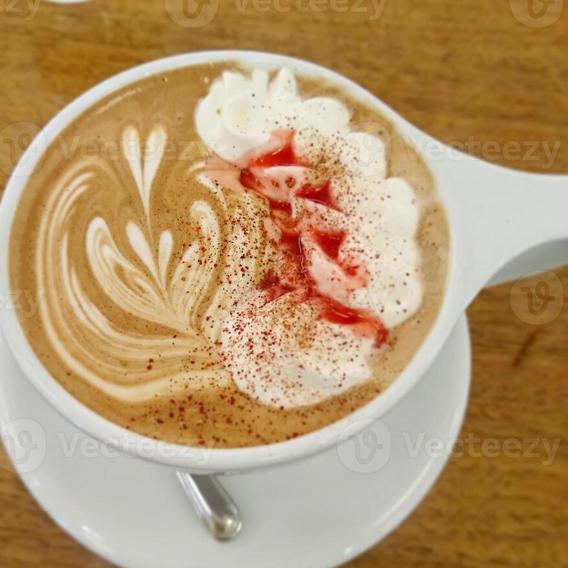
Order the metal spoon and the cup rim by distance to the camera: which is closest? Closer: the cup rim
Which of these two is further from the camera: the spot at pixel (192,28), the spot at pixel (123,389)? The spot at pixel (192,28) is further away.
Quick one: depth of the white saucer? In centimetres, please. The camera is 26.7 cm from the white saucer.
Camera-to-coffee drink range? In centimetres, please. I'd estimate 24.3 cm.
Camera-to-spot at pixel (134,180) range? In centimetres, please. Depth: 25.1 cm.
